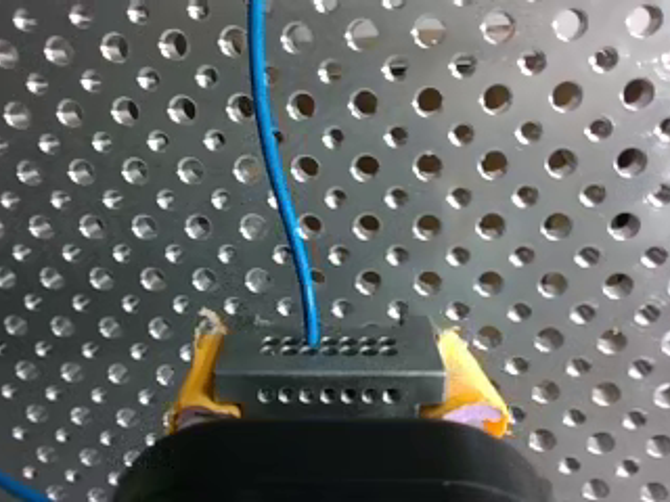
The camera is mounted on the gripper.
camera depth of the spot at pixel (474, 243) - 210 millimetres
sensor-to-spot at pixel (97, 105) distance - 212 millimetres
camera range to the spot at pixel (520, 137) - 198 millimetres
point-to-point distance the spot at pixel (526, 398)–the spot at pixel (474, 243) - 61 millimetres
camera-to-spot at pixel (526, 398) distance - 225 millimetres
measured distance the spot at pixel (42, 105) to the spot at pixel (97, 105) - 20 millimetres
the spot at pixel (42, 105) z-depth - 214 millimetres
